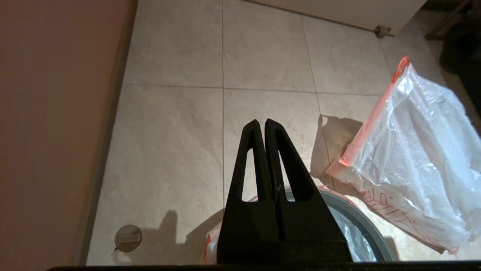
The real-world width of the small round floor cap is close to 6 cm.
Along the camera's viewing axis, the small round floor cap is 58 cm out.
